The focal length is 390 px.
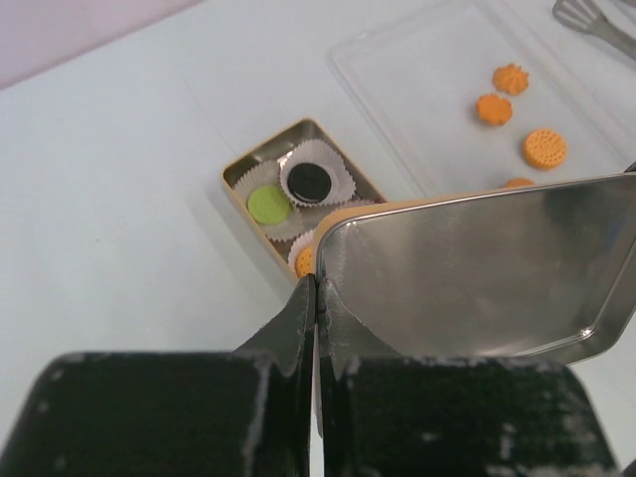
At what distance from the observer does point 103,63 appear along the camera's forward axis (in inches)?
18.56

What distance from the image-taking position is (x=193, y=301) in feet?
1.255

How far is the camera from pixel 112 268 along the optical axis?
0.390 meters

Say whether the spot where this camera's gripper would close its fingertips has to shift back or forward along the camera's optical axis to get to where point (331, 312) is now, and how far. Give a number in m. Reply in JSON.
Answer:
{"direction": "back", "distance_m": 0.044}

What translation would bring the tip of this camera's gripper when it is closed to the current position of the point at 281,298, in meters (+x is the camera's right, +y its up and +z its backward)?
(-0.037, -0.039, -0.237)

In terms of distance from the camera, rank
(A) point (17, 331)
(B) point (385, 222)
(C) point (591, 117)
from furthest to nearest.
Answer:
(C) point (591, 117)
(A) point (17, 331)
(B) point (385, 222)

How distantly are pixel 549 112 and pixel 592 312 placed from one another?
0.334 metres

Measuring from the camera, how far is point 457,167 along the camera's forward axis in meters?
0.440

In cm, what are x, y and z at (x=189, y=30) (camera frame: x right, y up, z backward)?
(-16.9, 27.1, -49.3)

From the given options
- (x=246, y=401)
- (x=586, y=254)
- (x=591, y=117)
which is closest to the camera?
(x=246, y=401)

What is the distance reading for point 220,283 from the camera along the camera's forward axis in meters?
0.389

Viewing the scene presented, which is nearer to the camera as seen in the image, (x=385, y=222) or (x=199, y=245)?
(x=385, y=222)

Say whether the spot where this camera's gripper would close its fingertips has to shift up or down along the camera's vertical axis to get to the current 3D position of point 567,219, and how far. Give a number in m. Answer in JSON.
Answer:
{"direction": "up", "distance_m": 0.028}

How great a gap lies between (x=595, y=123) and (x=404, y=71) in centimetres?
23.9

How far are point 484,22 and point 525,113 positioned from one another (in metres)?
0.148

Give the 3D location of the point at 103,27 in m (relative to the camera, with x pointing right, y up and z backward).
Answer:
(-0.264, 0.260, -0.466)

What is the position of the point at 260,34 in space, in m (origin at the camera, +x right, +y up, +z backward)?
(-0.078, 0.266, -0.495)

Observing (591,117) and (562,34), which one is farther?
(562,34)

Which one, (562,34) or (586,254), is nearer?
(586,254)

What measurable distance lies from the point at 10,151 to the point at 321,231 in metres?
0.456

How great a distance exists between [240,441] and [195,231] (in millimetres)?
397

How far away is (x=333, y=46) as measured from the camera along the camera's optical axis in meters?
0.492

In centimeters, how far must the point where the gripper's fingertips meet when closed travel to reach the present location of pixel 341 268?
1.3

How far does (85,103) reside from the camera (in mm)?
452

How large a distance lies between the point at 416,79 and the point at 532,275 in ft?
1.168

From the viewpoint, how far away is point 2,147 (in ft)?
1.410

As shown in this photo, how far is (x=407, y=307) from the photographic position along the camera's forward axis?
180 mm
